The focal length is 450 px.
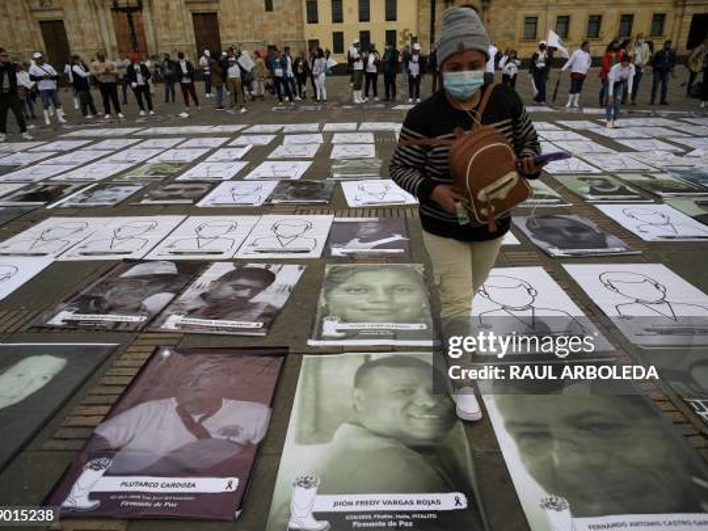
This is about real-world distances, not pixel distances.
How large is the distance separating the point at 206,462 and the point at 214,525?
0.36m

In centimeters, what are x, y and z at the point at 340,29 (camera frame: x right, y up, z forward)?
(-114, 1984, 3805)

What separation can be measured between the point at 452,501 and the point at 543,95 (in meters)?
16.1

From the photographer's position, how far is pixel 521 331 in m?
3.41

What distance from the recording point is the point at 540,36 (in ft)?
118

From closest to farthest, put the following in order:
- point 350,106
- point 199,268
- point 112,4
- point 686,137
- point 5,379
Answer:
point 5,379 → point 199,268 → point 686,137 → point 350,106 → point 112,4

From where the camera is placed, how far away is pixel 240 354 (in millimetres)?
3275

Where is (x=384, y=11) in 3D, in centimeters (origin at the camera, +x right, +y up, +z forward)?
(254, 2089, 3712)

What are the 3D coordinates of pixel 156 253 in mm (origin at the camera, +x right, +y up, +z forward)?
(-2152, 129, 4966)

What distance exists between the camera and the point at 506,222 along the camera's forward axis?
2.49 m

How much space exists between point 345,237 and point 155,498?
346 centimetres

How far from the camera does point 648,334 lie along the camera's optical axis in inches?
130

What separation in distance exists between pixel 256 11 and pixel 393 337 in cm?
3769

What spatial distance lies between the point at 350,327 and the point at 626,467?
198cm

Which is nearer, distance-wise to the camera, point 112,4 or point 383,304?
point 383,304

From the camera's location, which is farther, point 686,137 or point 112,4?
point 112,4

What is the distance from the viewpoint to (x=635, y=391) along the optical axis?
2.82 metres

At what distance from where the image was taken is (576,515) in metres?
2.06

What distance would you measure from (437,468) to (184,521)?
4.10 feet

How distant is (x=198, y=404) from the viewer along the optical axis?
9.18 ft

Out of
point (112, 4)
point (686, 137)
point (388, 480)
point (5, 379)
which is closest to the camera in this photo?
point (388, 480)

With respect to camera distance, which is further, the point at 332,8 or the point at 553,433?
the point at 332,8

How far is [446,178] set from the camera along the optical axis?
90.9 inches
